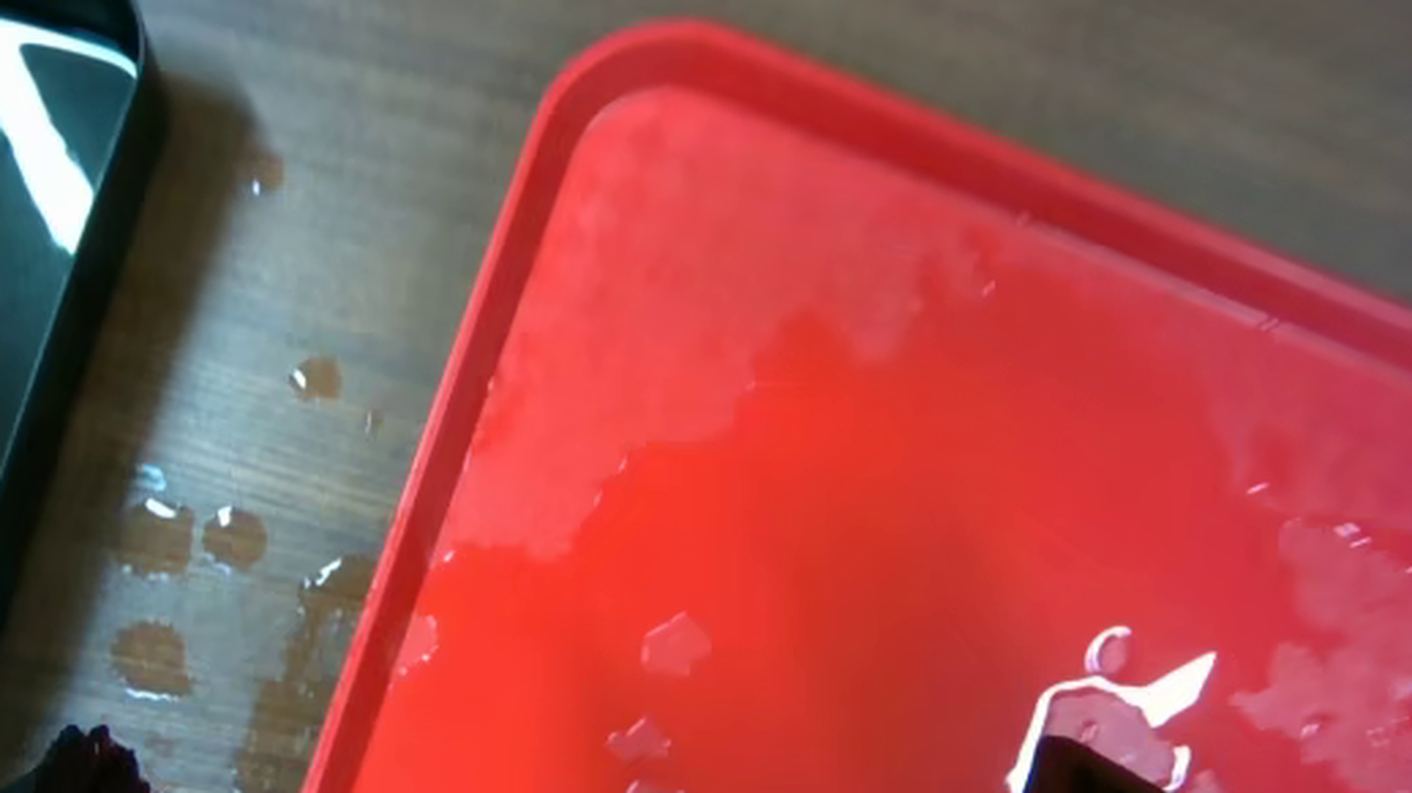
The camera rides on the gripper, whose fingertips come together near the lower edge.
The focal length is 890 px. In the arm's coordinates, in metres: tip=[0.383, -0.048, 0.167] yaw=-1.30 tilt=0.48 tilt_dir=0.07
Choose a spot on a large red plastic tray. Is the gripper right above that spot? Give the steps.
Large red plastic tray: pixel (936, 464)
Going straight down, the gripper lands at: (517, 596)
Gap right in the picture ≈ 0.134 m
Gap up in the picture ≈ 0.042 m
Picture right, in the arm's axes = (cos(yaw), sin(yaw)) = (cos(-1.30), sin(-1.30)) = (0.267, -0.964)
Picture up, in the arm's axes = (-sin(yaw), cos(yaw)) = (0.964, 0.267)
Move = gap right × picture right + gap up × picture up = 0.134 × (0.267, -0.964) + 0.042 × (0.964, 0.267) = (0.076, -0.118) m
New position = tip + move = (0.383, -0.048) + (0.076, -0.118) = (0.459, -0.166) m
Distance to move = √(0.076² + (-0.118)²) = 0.140 m
Lined up (within 0.02 m)? 0.140 ≥ 0.02, so no
